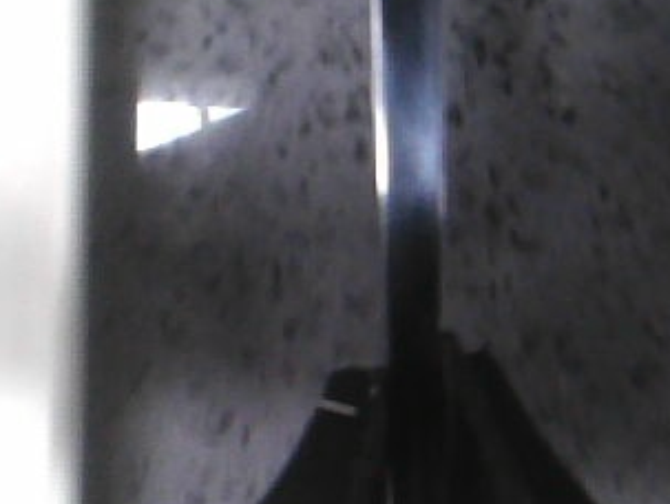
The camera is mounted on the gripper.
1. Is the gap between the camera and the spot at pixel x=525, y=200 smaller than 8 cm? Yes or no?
no
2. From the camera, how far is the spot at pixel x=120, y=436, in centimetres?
14.9 cm
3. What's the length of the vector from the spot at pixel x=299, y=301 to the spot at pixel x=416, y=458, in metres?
0.036 m
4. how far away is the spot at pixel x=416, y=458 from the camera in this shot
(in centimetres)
11.3 cm
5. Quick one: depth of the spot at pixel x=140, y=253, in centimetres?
14.1 cm
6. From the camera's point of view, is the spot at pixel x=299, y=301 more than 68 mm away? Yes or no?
yes
